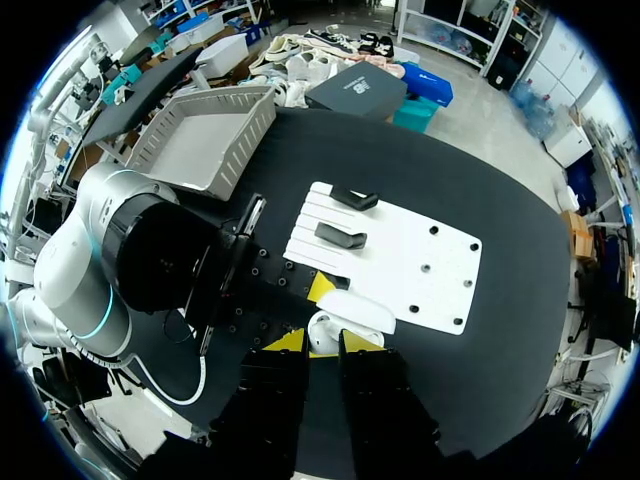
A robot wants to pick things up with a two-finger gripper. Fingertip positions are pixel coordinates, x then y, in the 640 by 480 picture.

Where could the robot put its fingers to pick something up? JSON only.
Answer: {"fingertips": [[335, 253], [344, 226]]}

